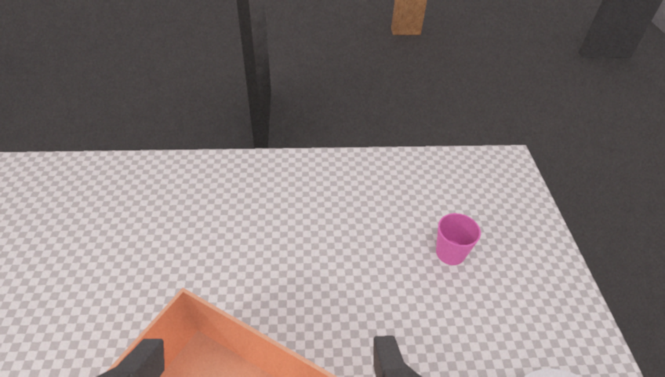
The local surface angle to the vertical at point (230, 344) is 0°.
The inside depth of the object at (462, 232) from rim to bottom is 4 cm.
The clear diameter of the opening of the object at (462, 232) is 4 cm.
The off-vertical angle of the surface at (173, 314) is 0°.
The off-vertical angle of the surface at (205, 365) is 90°.
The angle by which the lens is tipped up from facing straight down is 43°.
